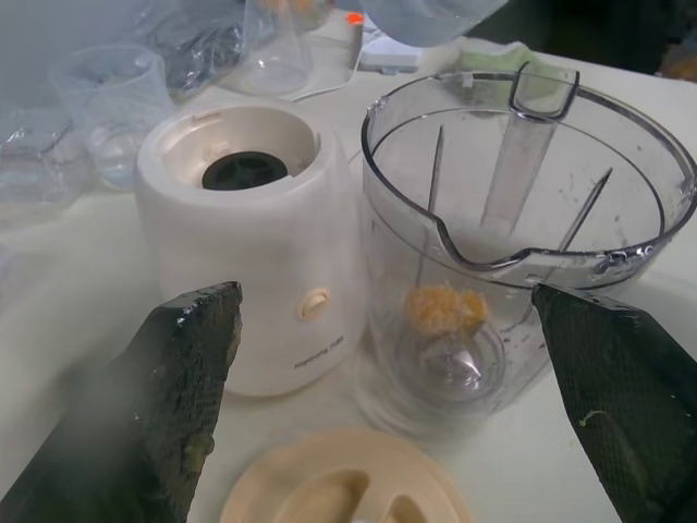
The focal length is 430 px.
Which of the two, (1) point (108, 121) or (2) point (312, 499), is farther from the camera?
(1) point (108, 121)

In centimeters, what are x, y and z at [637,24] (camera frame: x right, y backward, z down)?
(55.1, -79.3, -44.9)

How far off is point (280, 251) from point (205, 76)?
0.444m

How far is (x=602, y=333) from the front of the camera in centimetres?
7.4

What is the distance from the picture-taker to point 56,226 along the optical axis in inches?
15.19

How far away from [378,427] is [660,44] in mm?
982

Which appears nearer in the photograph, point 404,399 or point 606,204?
point 606,204

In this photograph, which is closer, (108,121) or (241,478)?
(241,478)

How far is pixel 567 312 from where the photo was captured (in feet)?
0.280

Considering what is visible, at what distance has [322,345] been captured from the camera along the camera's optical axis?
0.836 ft

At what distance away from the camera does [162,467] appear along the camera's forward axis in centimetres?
6.0

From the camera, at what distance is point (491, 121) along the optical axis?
0.722 feet

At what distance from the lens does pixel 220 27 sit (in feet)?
1.861

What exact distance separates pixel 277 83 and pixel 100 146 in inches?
9.35

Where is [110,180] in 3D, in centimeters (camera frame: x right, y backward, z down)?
(-23.1, -41.7, -8.0)

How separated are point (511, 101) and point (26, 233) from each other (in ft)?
1.334

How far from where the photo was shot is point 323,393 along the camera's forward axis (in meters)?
0.282

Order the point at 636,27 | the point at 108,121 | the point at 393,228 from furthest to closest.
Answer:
the point at 636,27 > the point at 108,121 > the point at 393,228

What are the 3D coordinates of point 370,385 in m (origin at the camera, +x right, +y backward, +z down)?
(0.017, -0.287, 0.083)

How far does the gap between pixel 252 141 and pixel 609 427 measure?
0.223 m

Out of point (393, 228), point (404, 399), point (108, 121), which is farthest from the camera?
point (108, 121)

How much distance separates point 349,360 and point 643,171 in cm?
20.3

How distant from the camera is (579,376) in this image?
0.266ft
